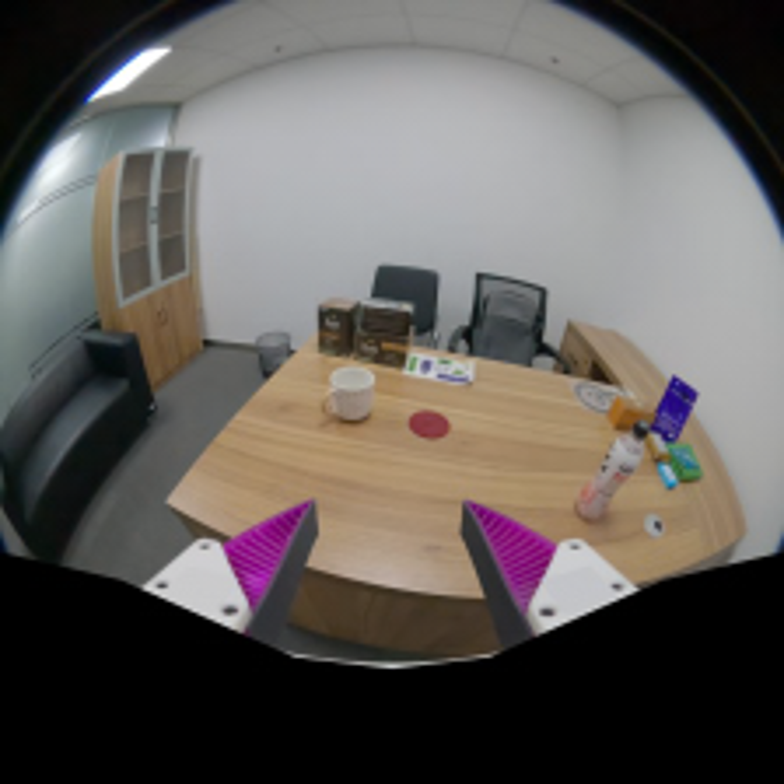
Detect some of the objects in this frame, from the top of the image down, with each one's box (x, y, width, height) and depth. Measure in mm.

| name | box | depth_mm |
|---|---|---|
| black office chair | [371, 266, 70, 80] | 1682 |
| black office chair | [448, 273, 122, 101] | 1437 |
| dark brown box | [318, 298, 39, 59] | 816 |
| dark brown box | [357, 298, 56, 38] | 787 |
| wooden cabinet | [560, 322, 56, 63] | 1410 |
| dark brown box | [354, 329, 59, 39] | 831 |
| trash can | [256, 332, 34, 46] | 1993 |
| white mug | [322, 368, 52, 52] | 589 |
| orange box | [609, 396, 45, 34] | 650 |
| red round coaster | [410, 410, 38, 28] | 655 |
| pink bottle | [574, 420, 77, 102] | 365 |

